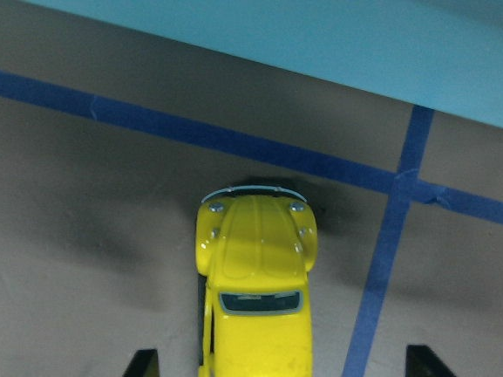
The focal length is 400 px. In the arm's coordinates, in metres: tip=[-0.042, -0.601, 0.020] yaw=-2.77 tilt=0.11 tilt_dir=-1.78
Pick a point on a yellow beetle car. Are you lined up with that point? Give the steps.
Yellow beetle car: pixel (256, 324)
Where the gripper would land: (280, 358)
Error right in the picture ≈ -0.011 m
Error up in the picture ≈ 0.019 m
Picture right, in the arm's axes = (cos(yaw), sin(yaw)) = (cos(-2.77), sin(-2.77)) = (-0.932, -0.363)
Picture up, in the arm's axes = (-sin(yaw), cos(yaw)) = (0.363, -0.932)
Move = error right × picture right + error up × picture up = -0.011 × (-0.932, -0.363) + 0.019 × (0.363, -0.932) = (0.017, -0.014) m
Target = tip + move = (-0.042, -0.601) + (0.017, -0.014) = (-0.025, -0.615) m
Length of the move = √(0.017² + (-0.014)²) = 0.022 m
Lined up (within 0.02 m)? 0.022 ≥ 0.02, so no
